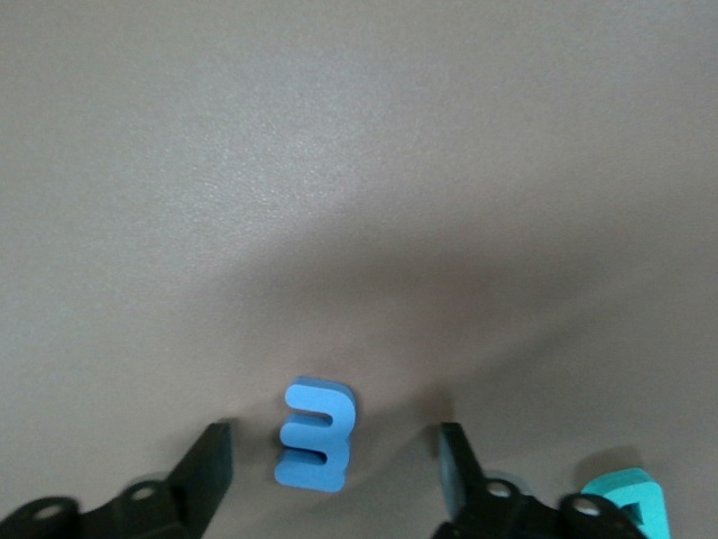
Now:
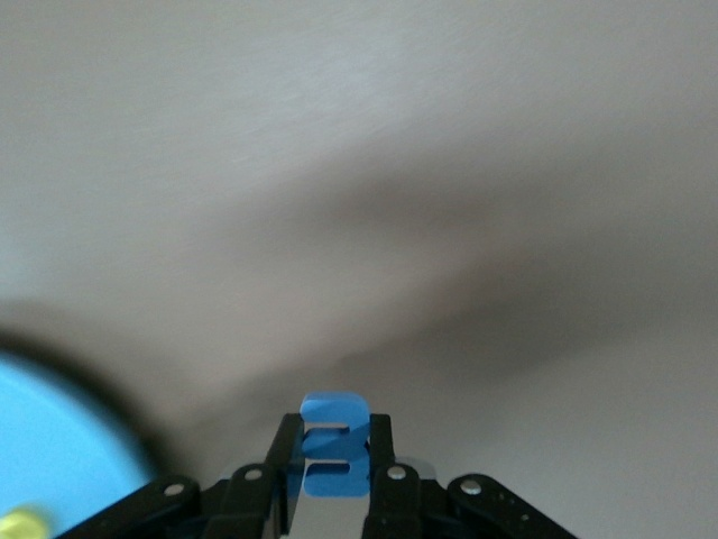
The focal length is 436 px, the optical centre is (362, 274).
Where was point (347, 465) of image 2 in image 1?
moved
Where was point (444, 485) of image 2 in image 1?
on the gripper
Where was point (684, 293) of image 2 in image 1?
[369, 308]
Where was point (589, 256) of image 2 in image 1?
[241, 269]
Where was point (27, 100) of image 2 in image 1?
out of view
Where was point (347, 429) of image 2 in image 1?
moved
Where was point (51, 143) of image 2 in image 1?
out of view
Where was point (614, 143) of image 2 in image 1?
[239, 128]
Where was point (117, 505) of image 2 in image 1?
on the gripper
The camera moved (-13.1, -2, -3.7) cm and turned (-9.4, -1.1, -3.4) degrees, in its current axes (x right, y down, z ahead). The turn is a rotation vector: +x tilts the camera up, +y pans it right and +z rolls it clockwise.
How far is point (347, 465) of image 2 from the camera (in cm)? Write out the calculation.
Match in image 1: it moved, so can't triangulate
Depth ≈ 15.2 cm
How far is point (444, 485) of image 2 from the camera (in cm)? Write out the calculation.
Match in image 1: it moves with the camera, so can't triangulate
Depth ≈ 21.3 cm
